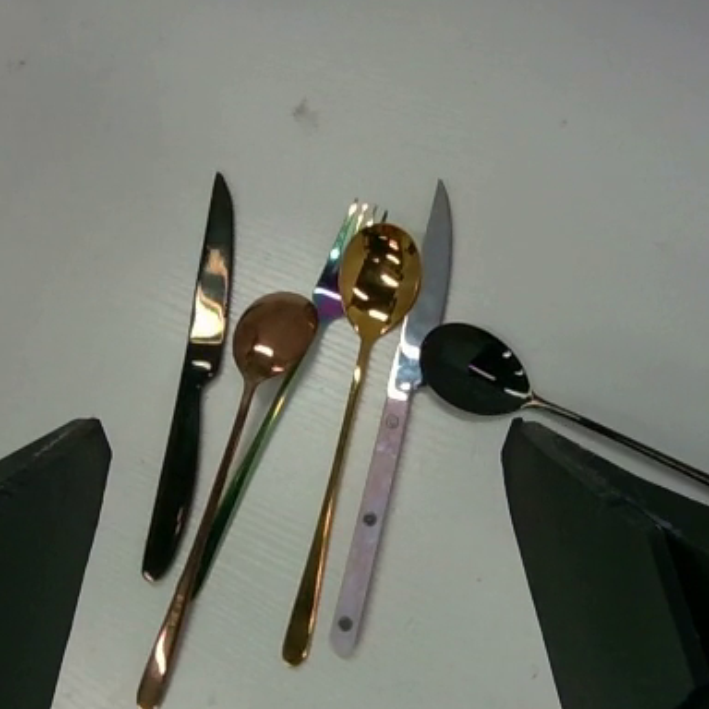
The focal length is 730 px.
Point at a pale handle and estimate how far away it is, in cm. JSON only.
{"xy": [390, 449], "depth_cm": 33.6}
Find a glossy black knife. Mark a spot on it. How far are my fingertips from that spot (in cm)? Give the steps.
Where the fingertips would meet: at (300, 437), depth: about 14.9 cm
Glossy black knife: at (192, 379), depth: about 36.6 cm
Ahead = object depth - fingertip depth = 36.6 - 14.9 = 21.7 cm
Right of the fingertips: about -5.4 cm
Down from the fingertips: about 0.1 cm
Distance = sqrt(ahead^2 + right^2 + down^2) = sqrt(21.7^2 + (-5.4)^2 + 0.1^2) = 22.4 cm
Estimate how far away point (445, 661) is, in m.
0.308
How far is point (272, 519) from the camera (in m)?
0.339
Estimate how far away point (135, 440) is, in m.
0.364
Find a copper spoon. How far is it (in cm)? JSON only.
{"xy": [272, 336], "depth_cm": 35.8}
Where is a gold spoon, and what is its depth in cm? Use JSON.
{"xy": [351, 394], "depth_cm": 35.0}
